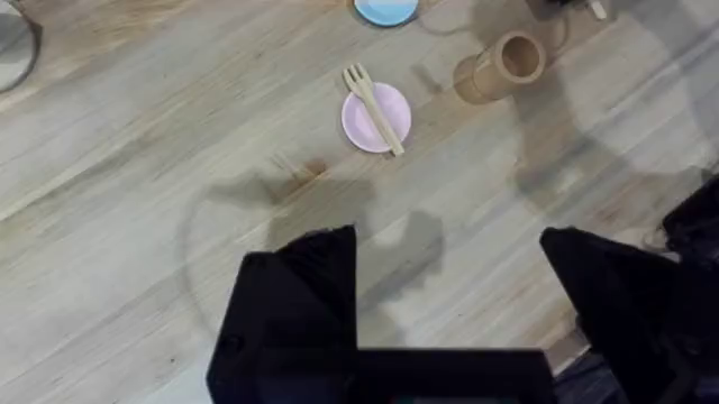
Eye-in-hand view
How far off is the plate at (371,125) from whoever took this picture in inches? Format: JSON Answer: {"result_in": 18.2}
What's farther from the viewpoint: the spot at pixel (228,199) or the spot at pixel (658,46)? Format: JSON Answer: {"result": "spot at pixel (658,46)"}
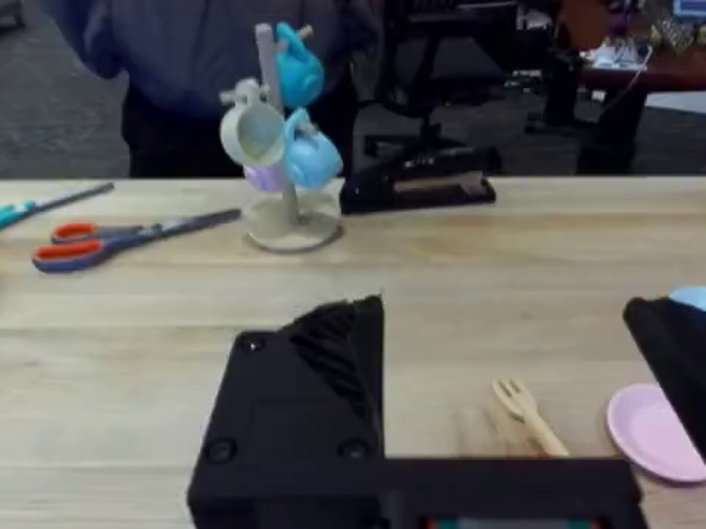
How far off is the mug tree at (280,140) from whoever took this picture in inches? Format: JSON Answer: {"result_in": 19.9}
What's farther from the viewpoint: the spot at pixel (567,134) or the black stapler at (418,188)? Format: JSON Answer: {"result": "spot at pixel (567,134)"}
